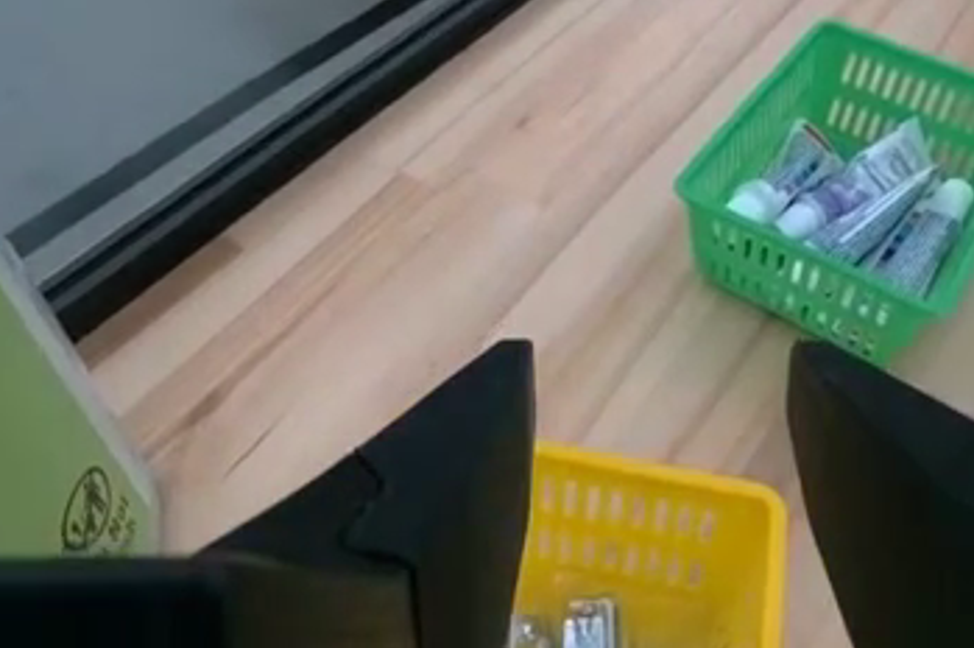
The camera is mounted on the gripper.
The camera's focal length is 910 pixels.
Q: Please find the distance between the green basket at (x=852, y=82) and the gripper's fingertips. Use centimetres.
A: 37.0 centimeters
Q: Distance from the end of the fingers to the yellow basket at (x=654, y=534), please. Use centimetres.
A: 18.4 centimeters
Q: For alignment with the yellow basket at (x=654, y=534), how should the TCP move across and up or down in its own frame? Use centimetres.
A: right: 1.1 centimeters, down: 12.7 centimeters
